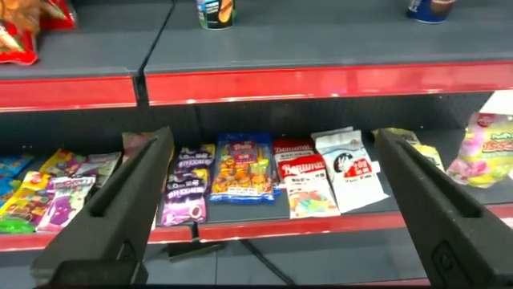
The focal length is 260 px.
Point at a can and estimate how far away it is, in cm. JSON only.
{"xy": [214, 22], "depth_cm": 43.2}
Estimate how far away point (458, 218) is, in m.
0.076
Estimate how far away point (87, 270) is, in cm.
6.2
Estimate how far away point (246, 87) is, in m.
0.348
